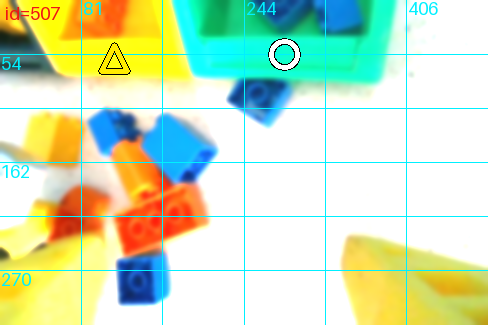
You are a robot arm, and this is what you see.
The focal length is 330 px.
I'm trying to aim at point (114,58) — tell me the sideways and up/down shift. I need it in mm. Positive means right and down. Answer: -78, -11
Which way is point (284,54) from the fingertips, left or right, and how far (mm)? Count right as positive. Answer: +38
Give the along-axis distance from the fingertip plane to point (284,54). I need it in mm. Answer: 130
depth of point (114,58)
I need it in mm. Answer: 245
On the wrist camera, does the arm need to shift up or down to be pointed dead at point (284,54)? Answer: up
